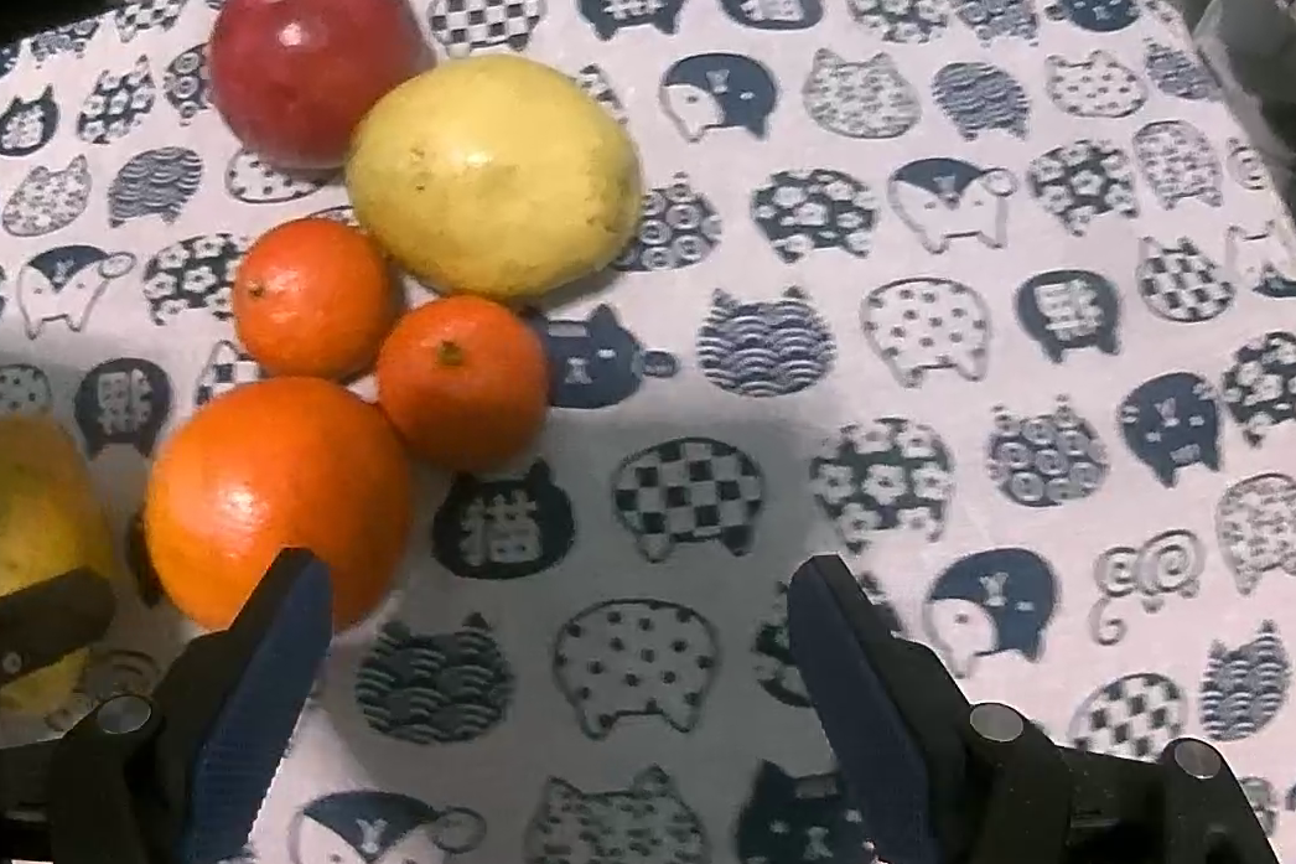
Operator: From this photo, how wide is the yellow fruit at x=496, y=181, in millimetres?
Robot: About 72 millimetres
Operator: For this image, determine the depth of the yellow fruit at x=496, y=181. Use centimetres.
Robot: About 18.0 centimetres
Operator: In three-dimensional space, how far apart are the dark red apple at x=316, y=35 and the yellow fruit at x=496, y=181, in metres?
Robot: About 0.076 metres
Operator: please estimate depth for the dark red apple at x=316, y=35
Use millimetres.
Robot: About 197 millimetres
